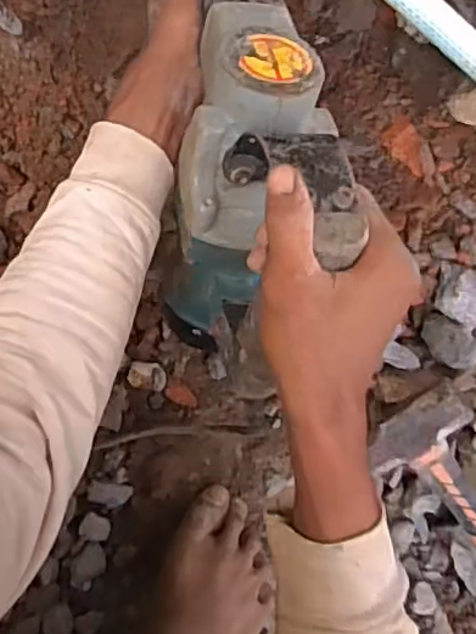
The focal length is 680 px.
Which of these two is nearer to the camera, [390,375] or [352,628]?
[352,628]

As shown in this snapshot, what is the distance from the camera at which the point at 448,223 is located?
0.631 meters

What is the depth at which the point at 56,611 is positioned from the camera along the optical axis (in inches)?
24.17

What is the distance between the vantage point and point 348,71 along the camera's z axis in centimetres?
65.9

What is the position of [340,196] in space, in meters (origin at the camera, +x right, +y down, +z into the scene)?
(0.052, -0.062, 0.344)

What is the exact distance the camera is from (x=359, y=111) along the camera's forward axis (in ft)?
2.139

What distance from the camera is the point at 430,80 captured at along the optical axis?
630 millimetres

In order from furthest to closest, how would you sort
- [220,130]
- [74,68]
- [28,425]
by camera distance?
[74,68] → [220,130] → [28,425]

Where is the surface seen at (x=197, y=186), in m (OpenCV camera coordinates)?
(-0.025, -0.082, 0.416)

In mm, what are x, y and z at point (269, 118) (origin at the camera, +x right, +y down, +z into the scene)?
(19, -118, 392)

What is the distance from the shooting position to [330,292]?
0.332 meters

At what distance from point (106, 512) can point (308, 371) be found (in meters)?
0.335

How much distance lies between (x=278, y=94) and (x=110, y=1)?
31.5cm

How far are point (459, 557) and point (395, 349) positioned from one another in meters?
0.189

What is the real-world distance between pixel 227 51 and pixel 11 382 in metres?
0.227

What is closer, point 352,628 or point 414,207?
point 352,628

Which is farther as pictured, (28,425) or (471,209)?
(471,209)

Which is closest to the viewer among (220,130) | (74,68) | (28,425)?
(28,425)

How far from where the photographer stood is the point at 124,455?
609mm

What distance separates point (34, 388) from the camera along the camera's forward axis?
36.2 centimetres

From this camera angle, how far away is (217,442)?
0.637m

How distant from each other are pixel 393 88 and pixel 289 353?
1.328 ft

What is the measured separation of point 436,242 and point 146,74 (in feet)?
1.049
